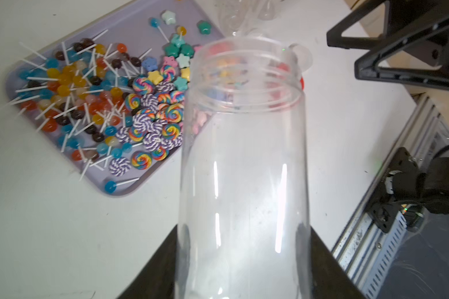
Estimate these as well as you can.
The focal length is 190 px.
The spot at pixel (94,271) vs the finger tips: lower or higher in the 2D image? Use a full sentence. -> The spot at pixel (94,271) is lower in the 2D image.
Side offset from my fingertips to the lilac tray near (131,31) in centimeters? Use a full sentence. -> The side-to-side move that centers the gripper on the lilac tray is 18.6 cm to the left.
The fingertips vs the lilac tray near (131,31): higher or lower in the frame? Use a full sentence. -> The fingertips are lower in the frame.
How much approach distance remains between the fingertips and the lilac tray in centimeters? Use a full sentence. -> Depth-wise, along the approach, the lilac tray lies in front of the fingers by 29.3 cm.
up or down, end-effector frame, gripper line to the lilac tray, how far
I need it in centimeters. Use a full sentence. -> In the tool frame, the up-or-down offset from the tool line to the lilac tray is 7.5 cm up.
